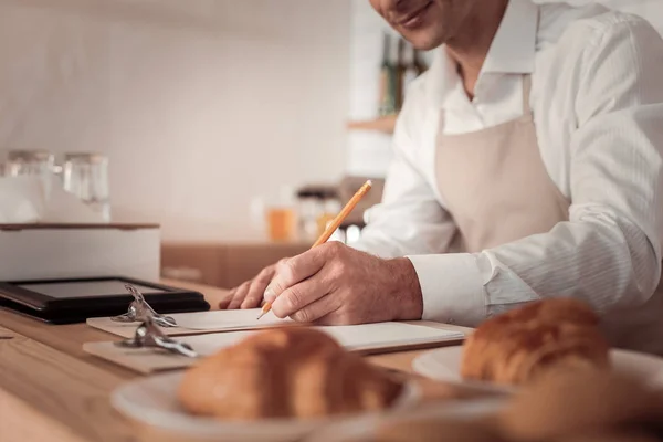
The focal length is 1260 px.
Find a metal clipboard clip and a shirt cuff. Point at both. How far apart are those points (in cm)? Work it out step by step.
Metal clipboard clip: at (156, 340), depth ≈ 100.7 cm
Shirt cuff: at (451, 288), depth ≈ 126.4 cm
Difference in the image plane ≈ 26.2 cm
Depth difference = 126.4 - 100.7 = 25.7 cm
Straight-line distance = sqrt(difference in the image plane^2 + depth difference^2) = sqrt(26.2^2 + 25.7^2) = 36.7 cm
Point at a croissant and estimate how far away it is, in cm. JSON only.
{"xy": [286, 378], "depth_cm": 77.6}
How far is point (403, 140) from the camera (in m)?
1.818
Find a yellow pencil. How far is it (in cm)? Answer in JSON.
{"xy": [333, 227], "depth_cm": 124.8}
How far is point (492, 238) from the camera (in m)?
1.635
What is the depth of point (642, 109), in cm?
141.1
